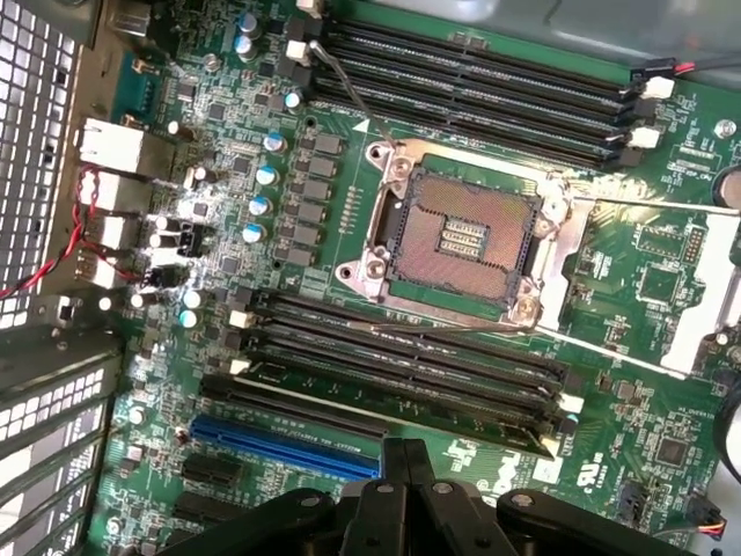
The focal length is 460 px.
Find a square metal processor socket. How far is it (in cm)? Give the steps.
Pixel: (464, 236)
Endpoints: (402, 222), (526, 253)
Size in the image = sqrt((526 - 402)**2 + (253 - 222)**2) = 128 px
Real size ~ 5.7 cm
Depth = focal length * real size / size in the image = 460 * 5.7 / 128 = 20.5 cm
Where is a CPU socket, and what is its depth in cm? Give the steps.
Pixel: (492, 246)
Endpoints: (372, 214), (563, 263)
Size in the image = sqrt((563 - 372)**2 + (263 - 214)**2) = 197 px
Real size ~ 8.6 cm
Depth = focal length * real size / size in the image = 460 * 8.6 / 197 = 20.1 cm
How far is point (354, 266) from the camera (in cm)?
20.9
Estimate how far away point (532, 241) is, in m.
0.206
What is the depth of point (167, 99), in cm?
20.8
